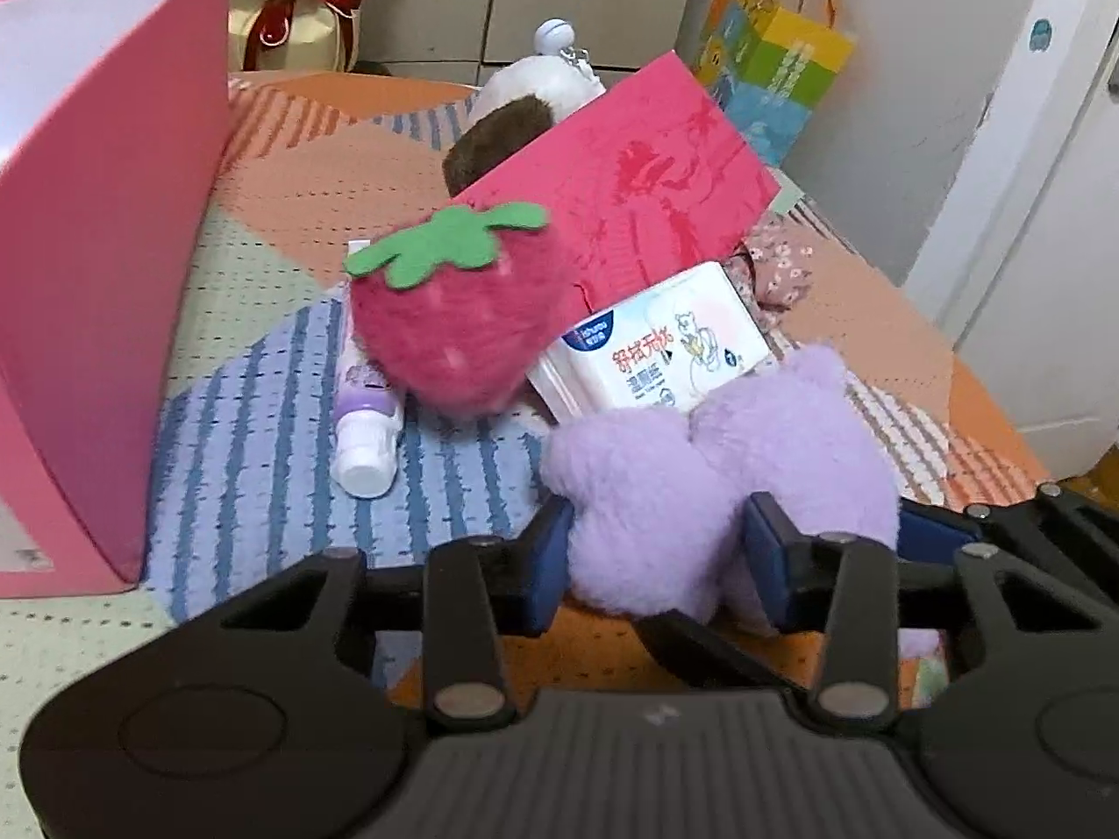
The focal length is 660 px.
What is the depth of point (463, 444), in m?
0.194
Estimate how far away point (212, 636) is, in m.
0.060
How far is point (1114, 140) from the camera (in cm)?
62.2
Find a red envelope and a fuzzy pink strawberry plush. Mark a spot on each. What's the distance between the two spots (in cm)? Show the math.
Red envelope: pixel (648, 183), depth: about 25.7 cm
Fuzzy pink strawberry plush: pixel (458, 294), depth: about 16.0 cm
Offset across the image: about 7.1 cm
Depth offset = 25.7 - 16.0 = 9.7 cm
Straight-line distance = sqrt(offset across the image^2 + depth offset^2) = sqrt(7.1^2 + 9.7^2) = 12.0 cm
